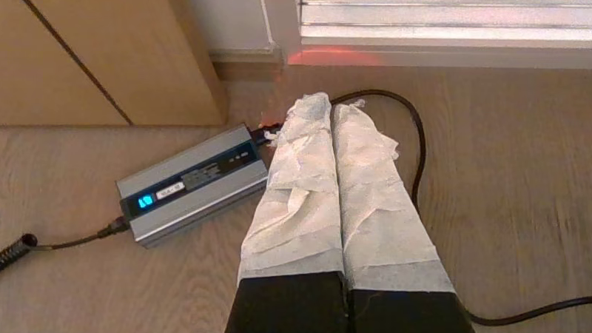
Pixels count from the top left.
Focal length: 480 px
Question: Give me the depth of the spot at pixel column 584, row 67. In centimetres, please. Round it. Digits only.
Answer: 81

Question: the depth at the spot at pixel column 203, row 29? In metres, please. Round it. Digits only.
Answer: 0.74

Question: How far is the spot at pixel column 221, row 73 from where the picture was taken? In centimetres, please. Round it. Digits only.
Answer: 83

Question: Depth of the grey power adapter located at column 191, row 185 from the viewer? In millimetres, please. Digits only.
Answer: 718

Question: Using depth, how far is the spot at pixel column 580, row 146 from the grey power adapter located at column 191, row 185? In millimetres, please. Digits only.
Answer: 603

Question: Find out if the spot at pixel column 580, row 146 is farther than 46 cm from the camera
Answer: yes

